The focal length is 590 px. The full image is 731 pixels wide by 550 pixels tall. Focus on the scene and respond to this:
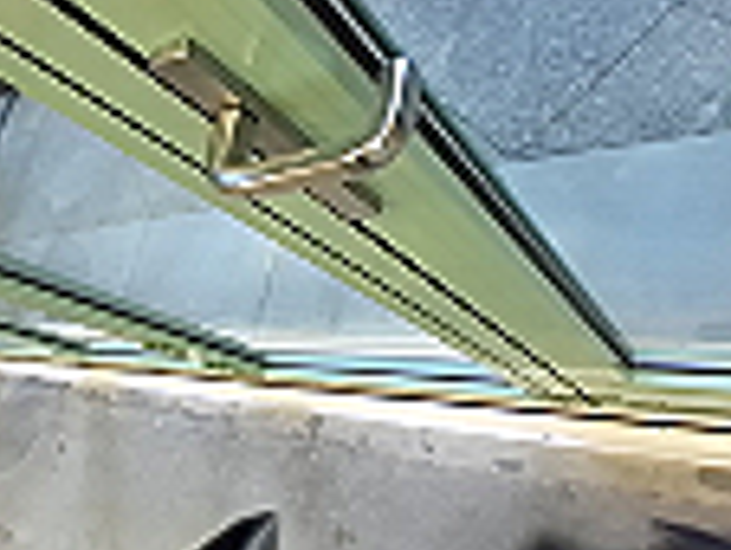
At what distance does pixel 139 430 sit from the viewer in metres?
1.865

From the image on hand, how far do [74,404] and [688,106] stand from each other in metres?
2.088

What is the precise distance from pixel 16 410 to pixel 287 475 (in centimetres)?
141.2

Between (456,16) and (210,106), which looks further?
(456,16)

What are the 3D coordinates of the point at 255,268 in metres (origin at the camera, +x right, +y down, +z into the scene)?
(-0.303, -0.018, 1.626)

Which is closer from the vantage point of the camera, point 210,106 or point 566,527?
point 210,106

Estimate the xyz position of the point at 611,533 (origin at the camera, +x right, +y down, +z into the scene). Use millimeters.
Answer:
(437, 461, 1036)

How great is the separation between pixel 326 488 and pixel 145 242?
112.3 centimetres

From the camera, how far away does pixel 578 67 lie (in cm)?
115.2

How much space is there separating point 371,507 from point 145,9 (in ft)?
4.054

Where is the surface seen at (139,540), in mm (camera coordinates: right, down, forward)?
(-644, 757, 1694)

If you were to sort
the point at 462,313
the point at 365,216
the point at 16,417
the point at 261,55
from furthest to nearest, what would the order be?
the point at 16,417 → the point at 462,313 → the point at 365,216 → the point at 261,55

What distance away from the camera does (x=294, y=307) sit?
158.1 centimetres

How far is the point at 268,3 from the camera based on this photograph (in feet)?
0.893

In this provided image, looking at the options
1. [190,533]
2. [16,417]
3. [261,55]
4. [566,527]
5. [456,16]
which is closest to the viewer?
[261,55]

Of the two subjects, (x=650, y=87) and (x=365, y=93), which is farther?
(x=650, y=87)

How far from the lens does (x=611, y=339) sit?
2.583 ft

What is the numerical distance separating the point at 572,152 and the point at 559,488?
654 millimetres

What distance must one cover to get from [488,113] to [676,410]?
2.235 ft

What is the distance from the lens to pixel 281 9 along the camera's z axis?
27.9cm

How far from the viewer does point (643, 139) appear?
1.076 m

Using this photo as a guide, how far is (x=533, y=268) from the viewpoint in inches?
21.81

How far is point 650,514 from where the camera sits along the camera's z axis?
3.345 ft
